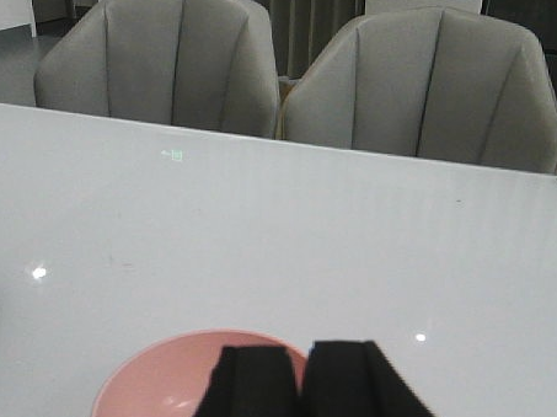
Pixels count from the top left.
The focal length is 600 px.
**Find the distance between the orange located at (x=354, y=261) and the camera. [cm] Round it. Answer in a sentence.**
I'd need a view that shows the orange, and this one doesn't.

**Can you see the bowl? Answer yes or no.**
yes

